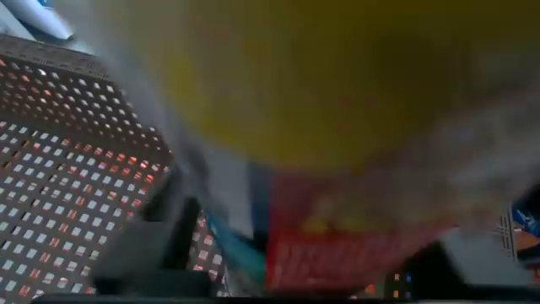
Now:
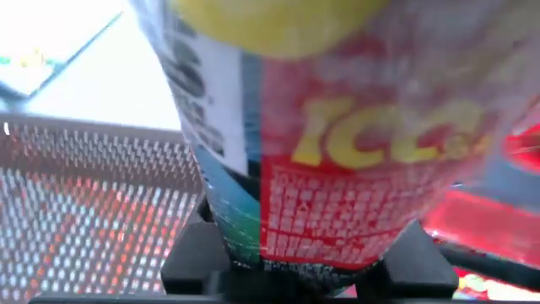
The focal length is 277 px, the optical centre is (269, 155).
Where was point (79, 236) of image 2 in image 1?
[94, 227]
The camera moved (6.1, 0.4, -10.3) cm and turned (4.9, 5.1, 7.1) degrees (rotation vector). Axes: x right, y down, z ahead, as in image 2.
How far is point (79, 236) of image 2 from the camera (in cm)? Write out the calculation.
Match in image 1: (94, 227)
Lens distortion: small
With the camera's turn undone = (94, 227) rotated by (-4.9, -5.1, -7.1) degrees = (64, 283)
Disparity in y = 283 − 236 = 47 px
Pixels from centre = 283 − 155 = 128 px
Depth = (focal length × move down − pixels from centre × move ahead) ÷ disparity = (277 × 0.4 − 128 × (-10.3)) ÷ 47 = (110.8 − (-1318.4)) ÷ 47 = 1429.2 ÷ 47 = 30.4 cm
